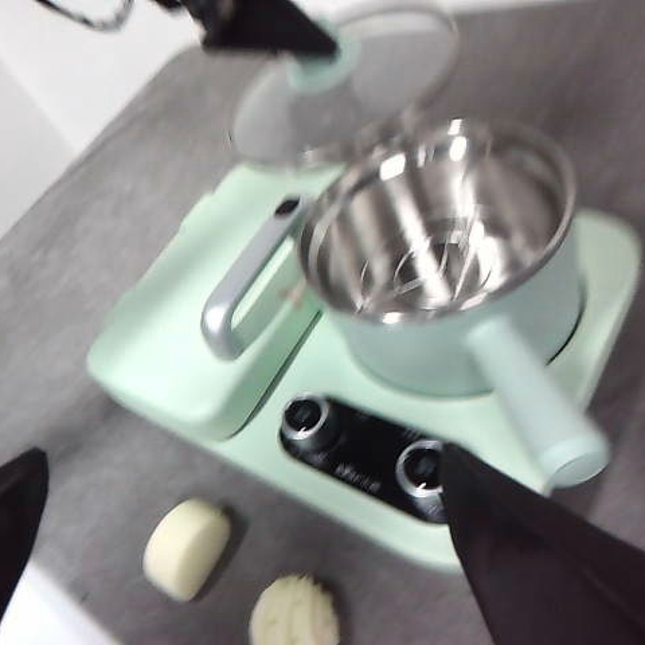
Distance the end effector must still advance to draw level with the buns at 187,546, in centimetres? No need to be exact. approximately 22cm
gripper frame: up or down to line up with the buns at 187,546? down
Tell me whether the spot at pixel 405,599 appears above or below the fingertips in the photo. below
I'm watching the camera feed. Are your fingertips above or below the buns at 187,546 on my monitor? above
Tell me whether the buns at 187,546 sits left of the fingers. yes
